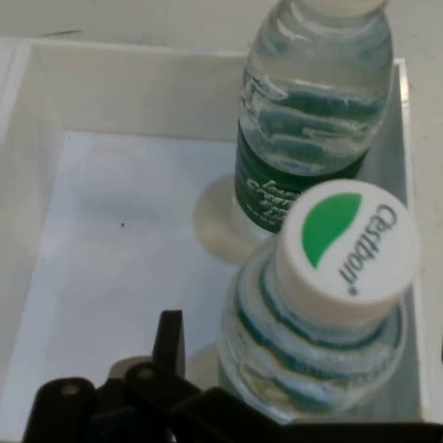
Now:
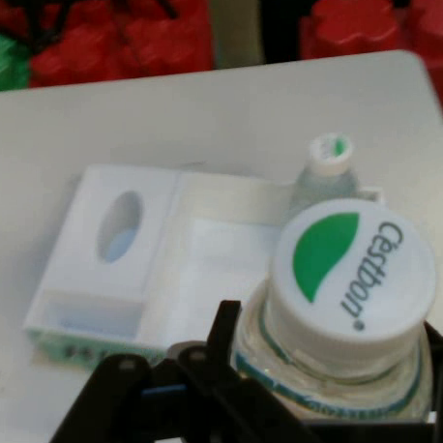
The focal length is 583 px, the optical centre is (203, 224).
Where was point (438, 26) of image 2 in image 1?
out of view
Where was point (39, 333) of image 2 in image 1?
out of view
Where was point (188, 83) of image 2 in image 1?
out of view
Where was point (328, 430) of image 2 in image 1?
on the gripper
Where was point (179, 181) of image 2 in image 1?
[15, 60]
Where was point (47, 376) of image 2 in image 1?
out of view
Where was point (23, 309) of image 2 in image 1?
out of view
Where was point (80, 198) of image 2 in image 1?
out of view
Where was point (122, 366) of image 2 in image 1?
on the gripper
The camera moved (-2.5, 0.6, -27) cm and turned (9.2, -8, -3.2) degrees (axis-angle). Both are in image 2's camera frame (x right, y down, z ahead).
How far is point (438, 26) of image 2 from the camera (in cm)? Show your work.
Same point in image 1: out of view, so can't triangulate
Depth by eye ≈ 85.9 cm
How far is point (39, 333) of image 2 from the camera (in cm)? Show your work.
Same point in image 1: out of view, so can't triangulate
Depth by eye ≈ 52.2 cm
